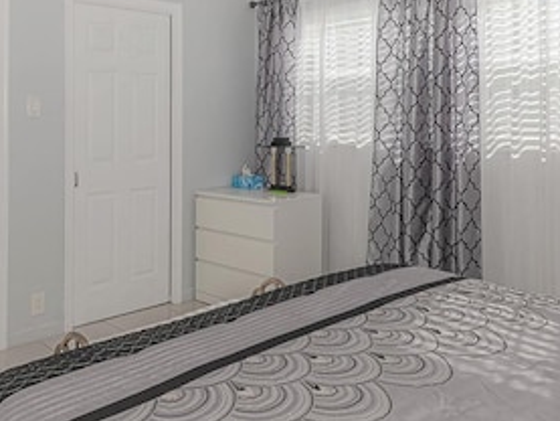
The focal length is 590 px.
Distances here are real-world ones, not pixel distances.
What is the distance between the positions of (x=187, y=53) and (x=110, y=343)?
2.76 m

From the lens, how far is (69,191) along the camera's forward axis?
12.4 feet

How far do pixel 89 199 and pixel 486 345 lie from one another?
9.25ft

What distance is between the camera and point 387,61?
11.8 feet

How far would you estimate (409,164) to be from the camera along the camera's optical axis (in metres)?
3.52

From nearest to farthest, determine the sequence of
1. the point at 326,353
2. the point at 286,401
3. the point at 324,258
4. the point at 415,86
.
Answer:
the point at 286,401, the point at 326,353, the point at 415,86, the point at 324,258

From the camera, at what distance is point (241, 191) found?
14.3 ft

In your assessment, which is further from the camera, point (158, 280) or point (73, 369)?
point (158, 280)

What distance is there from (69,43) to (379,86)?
1.98 m

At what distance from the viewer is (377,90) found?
12.1 feet

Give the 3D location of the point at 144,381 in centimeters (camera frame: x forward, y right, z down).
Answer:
(158, -34, 42)

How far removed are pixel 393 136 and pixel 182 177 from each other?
1.59m

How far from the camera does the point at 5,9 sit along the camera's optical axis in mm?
3330

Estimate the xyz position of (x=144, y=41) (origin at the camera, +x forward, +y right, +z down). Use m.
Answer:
(4.00, -0.95, -1.19)

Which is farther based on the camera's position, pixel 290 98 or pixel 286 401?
pixel 290 98

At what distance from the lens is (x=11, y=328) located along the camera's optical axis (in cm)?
366

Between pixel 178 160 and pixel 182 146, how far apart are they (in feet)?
0.36

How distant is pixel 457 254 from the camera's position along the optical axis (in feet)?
11.0

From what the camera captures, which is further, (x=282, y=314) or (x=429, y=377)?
(x=282, y=314)

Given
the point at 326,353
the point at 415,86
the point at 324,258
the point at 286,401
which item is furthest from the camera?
the point at 324,258

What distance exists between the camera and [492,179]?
3.21 metres

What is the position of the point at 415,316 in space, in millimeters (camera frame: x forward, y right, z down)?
(2102, 471, 355)

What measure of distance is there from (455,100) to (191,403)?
2418mm
